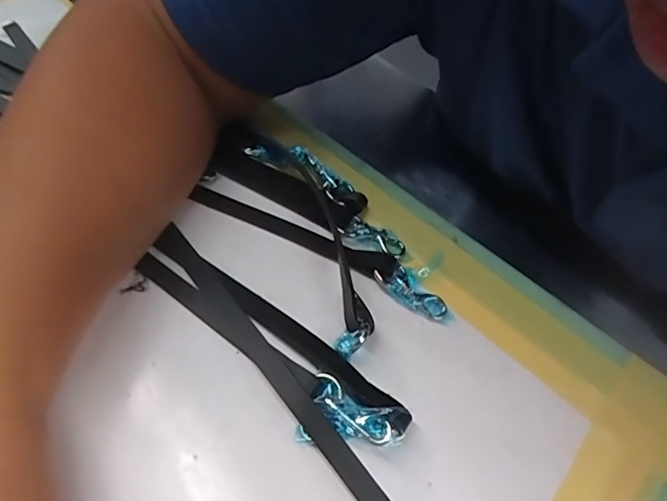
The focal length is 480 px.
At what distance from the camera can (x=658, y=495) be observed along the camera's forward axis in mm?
246

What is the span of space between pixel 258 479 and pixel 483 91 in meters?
0.242

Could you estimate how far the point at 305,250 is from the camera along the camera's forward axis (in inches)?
12.08

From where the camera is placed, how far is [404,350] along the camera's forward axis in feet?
0.922

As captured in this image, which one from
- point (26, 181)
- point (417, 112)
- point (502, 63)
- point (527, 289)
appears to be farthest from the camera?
point (417, 112)

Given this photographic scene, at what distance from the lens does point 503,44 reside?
240 mm

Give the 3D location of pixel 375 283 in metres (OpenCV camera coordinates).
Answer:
(0.027, 0.021, 0.301)

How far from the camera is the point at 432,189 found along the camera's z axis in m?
0.352

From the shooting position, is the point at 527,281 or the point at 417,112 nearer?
the point at 527,281

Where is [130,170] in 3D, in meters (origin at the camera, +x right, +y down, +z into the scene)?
(-0.109, -0.043, 0.257)

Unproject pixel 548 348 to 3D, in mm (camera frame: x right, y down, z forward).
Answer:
(128, 59, 286)

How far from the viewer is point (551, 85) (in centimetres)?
24.1

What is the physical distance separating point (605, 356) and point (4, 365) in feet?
1.008

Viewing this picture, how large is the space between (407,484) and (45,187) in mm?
226

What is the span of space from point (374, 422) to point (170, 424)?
0.106 metres

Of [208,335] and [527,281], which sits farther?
[527,281]

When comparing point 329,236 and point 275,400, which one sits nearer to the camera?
point 275,400

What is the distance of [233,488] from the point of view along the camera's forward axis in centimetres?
23.7

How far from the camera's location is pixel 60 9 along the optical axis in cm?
46.0

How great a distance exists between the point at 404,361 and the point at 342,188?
0.399 feet

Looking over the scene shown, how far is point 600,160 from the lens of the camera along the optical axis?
0.817ft

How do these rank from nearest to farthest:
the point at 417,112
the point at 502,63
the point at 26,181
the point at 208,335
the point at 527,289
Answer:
the point at 26,181
the point at 502,63
the point at 208,335
the point at 527,289
the point at 417,112

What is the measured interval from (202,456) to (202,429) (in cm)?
1.3
